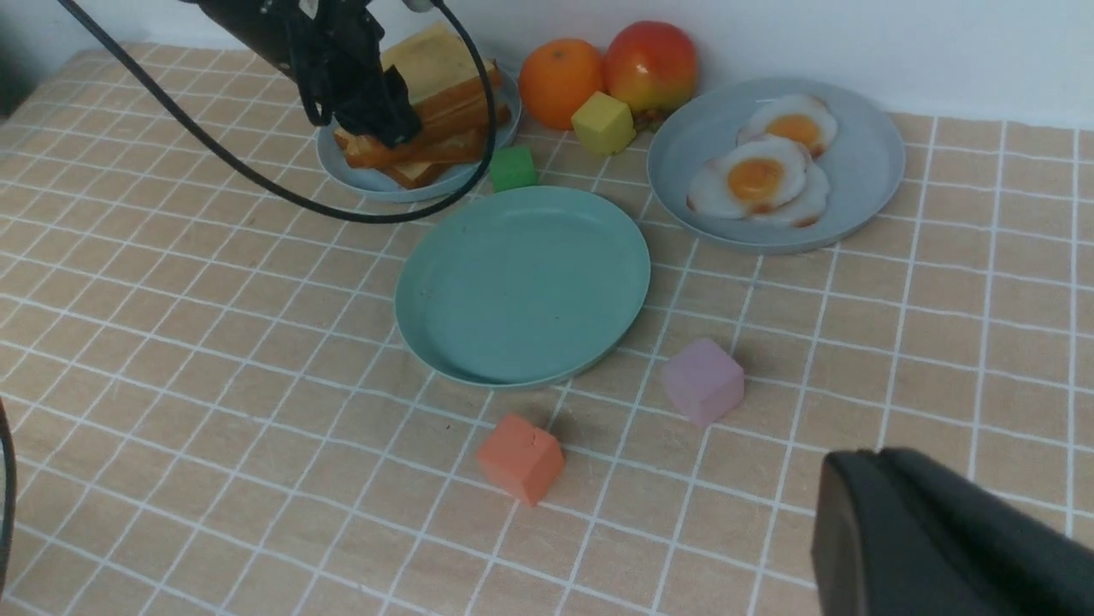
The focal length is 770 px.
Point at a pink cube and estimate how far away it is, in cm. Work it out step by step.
Pixel: (701, 375)
Opposite edges: (681, 351), (727, 411)
Span in the image = √((727 − 681)² + (411 − 351)²) = 76 px
Actual span ≈ 4.6 cm
Depth = focal length × actual span ÷ span in the image = 770 × 4.6 ÷ 76 = 46.6 cm
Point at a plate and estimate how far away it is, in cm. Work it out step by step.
Pixel: (522, 287)
Opposite edges: (397, 287), (648, 287)
Span in the image = 648 − 397 = 251 px
Actual span ≈ 18.3 cm
Depth = focal length × actual span ÷ span in the image = 770 × 18.3 ÷ 251 = 56.1 cm
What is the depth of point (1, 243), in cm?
72.1
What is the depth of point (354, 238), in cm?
63.9
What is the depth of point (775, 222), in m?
0.561
